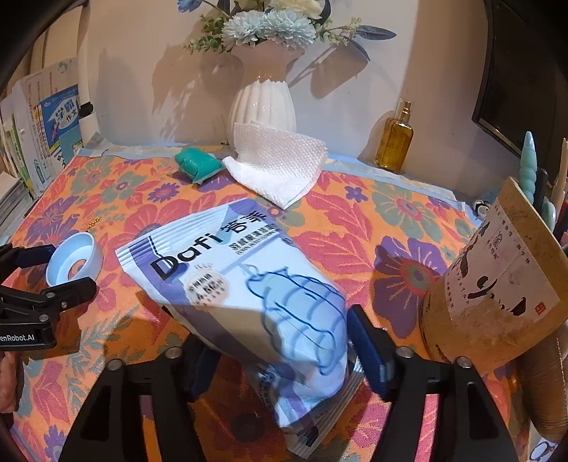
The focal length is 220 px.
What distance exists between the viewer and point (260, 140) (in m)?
0.223

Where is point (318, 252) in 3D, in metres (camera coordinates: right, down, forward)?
(0.026, 0.000, 0.181)

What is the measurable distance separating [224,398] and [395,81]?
0.440 meters

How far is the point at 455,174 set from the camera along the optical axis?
333 mm

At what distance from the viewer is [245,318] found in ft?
0.251

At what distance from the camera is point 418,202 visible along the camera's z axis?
255mm

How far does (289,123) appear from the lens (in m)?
0.238

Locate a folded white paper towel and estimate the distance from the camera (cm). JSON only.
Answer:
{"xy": [277, 167], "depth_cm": 23.8}

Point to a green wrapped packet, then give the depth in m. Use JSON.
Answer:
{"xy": [195, 164], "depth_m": 0.222}

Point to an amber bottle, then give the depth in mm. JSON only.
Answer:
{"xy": [394, 142], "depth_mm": 300}

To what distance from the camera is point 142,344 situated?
0.110 meters

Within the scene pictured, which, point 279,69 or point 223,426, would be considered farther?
point 279,69

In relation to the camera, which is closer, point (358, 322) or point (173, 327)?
point (358, 322)

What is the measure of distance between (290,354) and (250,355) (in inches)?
0.61

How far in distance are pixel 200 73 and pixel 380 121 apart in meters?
0.324

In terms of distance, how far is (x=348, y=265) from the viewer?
17.3 cm

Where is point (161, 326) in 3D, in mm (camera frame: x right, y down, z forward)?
(-82, 49, 122)

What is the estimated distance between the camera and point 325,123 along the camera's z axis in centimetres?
32.2

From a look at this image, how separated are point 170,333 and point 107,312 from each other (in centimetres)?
6.0

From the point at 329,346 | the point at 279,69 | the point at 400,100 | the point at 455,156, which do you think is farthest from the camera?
the point at 455,156
